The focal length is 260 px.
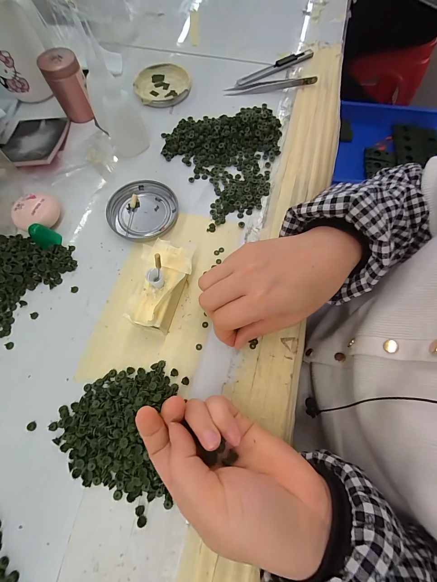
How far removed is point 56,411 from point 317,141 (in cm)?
41.5

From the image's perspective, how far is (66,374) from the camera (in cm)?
24.2

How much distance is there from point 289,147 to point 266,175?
51mm

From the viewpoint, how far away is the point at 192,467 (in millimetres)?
156

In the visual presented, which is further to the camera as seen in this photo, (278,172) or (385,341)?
(278,172)

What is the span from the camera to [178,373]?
239 millimetres

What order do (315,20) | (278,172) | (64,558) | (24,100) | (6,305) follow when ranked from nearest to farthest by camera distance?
(64,558) < (6,305) < (278,172) < (24,100) < (315,20)

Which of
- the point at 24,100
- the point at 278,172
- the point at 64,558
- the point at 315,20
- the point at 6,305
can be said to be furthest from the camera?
the point at 315,20

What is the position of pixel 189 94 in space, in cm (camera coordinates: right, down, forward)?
(-4.2, -28.6, 37.8)

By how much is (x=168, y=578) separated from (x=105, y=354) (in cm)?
17.6

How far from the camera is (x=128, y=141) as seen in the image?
1.033ft

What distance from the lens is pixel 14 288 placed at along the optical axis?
26.5cm

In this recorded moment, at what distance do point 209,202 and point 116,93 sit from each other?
14.3 centimetres

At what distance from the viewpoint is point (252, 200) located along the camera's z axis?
302 millimetres

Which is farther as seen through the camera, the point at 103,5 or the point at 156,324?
the point at 103,5

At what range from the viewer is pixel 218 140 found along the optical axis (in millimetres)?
322

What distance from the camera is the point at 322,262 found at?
0.658 feet

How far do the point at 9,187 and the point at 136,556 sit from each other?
15.21 inches

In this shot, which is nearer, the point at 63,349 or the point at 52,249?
the point at 63,349

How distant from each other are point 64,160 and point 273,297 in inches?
12.35

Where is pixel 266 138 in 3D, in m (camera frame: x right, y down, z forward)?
(0.061, -0.193, 0.327)

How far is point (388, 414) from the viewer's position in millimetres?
197

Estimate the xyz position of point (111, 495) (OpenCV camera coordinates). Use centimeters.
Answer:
(-8.5, 16.2, 20.6)
